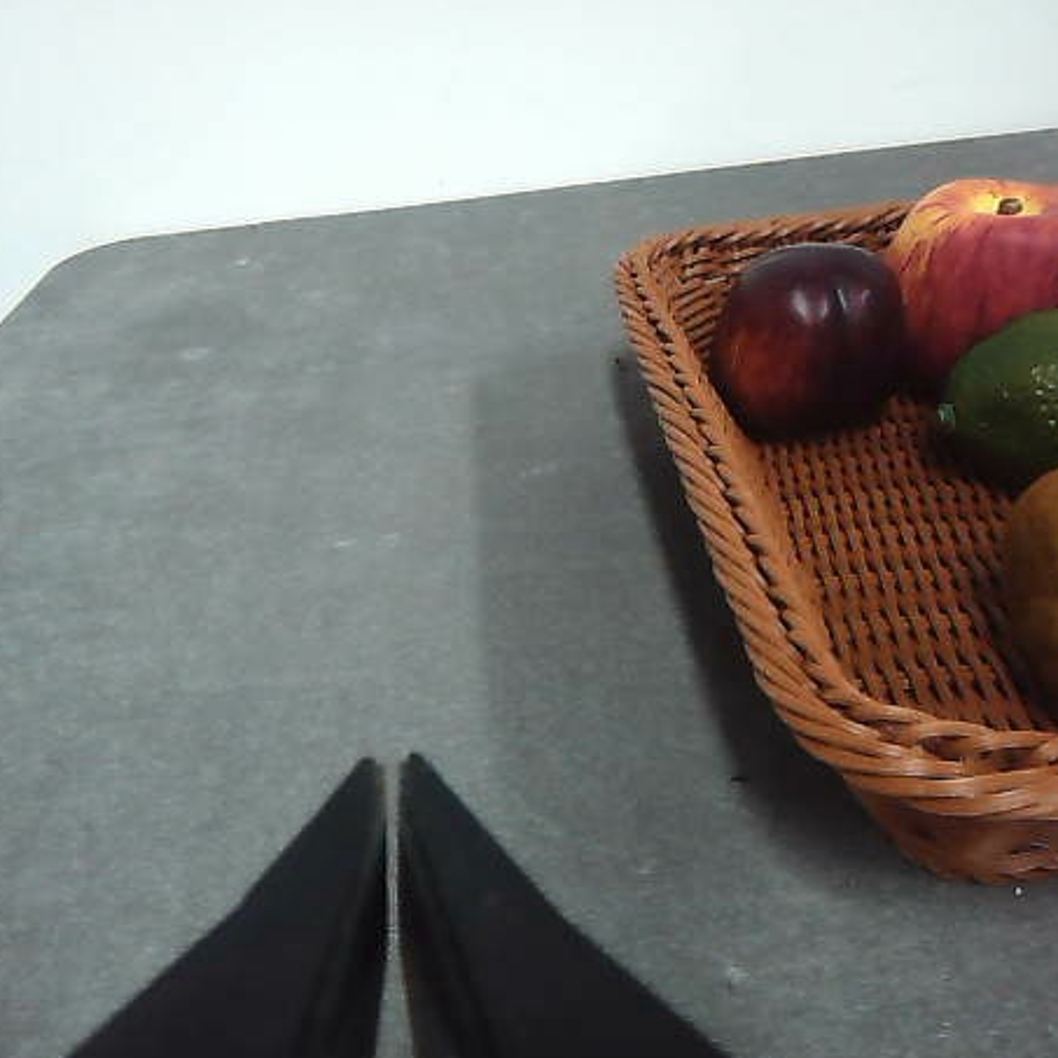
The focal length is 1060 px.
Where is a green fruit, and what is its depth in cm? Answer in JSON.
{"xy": [1047, 391], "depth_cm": 30.4}
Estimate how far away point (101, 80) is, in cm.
66.6
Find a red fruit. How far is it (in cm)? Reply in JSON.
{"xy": [1000, 253], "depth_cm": 33.6}
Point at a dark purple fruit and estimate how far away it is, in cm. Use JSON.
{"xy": [809, 328], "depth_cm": 34.0}
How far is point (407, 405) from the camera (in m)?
0.460
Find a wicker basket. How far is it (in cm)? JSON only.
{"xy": [750, 510], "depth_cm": 25.8}
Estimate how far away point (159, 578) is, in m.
0.372
